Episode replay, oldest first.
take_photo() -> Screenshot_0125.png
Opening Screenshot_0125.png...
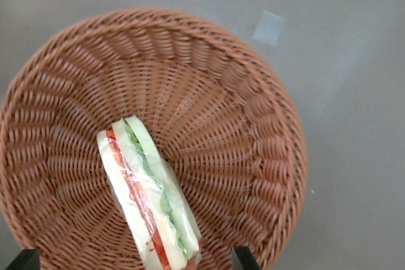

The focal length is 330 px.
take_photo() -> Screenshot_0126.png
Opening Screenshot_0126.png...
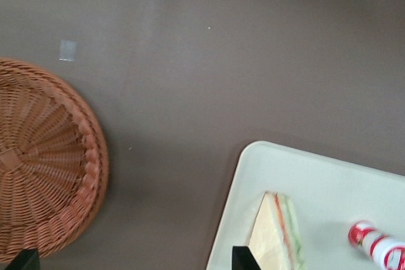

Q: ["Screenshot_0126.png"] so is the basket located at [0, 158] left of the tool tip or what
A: yes
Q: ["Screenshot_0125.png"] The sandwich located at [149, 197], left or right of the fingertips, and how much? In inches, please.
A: Roughly 0.2 in right for the sandwich located at [149, 197].
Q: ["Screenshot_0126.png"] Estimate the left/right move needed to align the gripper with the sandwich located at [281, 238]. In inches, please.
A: 7.8 in right to line up with the sandwich located at [281, 238].
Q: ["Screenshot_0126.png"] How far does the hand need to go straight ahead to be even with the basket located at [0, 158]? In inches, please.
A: 12.9 in more.
